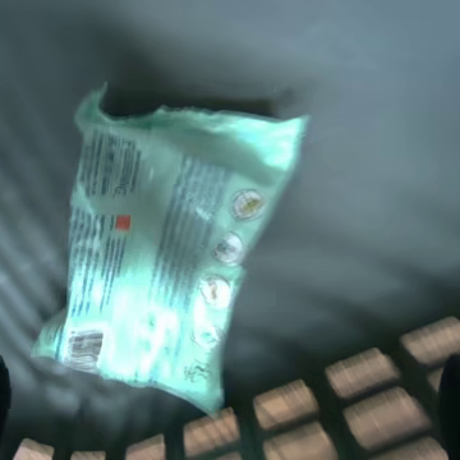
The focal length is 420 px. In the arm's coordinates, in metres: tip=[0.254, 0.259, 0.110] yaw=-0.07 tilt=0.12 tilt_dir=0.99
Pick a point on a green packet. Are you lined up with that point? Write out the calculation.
Green packet: pixel (184, 170)
Spot straight below the gripper: (204, 259)
Offset right in the image ~ -0.006 m
Offset up in the image ~ 0.035 m
Image right, in the arm's axes = (cos(yaw), sin(yaw)) = (cos(-0.07), sin(-0.07)) = (0.998, -0.070)
Image up, in the arm's axes = (-sin(yaw), cos(yaw)) = (0.070, 0.998)
Move = offset right * image right + offset up * image up = -0.006 * (0.998, -0.070) + 0.035 * (0.070, 0.998) = (-0.004, 0.035) m
Goal = tip + move = (0.254, 0.259) + (-0.004, 0.035) = (0.250, 0.294) m
Distance to move = sqrt((-0.004)**2 + 0.035**2) = 0.035 m
Lined up (within 0.02 m)? 0.035 >= 0.02, so no
